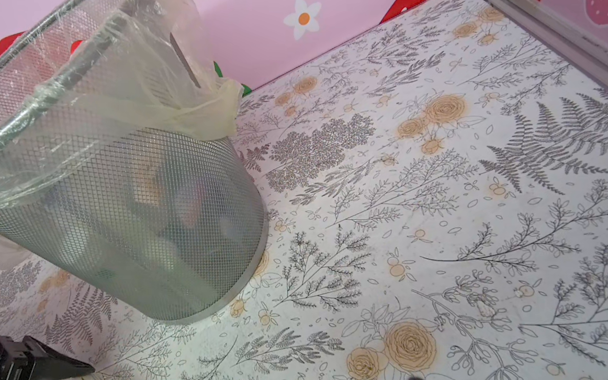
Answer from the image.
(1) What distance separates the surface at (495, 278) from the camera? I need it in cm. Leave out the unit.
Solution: 33.4
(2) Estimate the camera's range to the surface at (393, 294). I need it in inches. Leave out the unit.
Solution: 13.8
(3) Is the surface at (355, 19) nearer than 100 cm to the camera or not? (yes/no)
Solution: yes
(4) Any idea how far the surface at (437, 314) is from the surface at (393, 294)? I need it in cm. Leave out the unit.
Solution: 3.8
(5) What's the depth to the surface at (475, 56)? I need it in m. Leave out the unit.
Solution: 0.504
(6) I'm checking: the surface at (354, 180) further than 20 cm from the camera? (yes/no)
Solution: yes
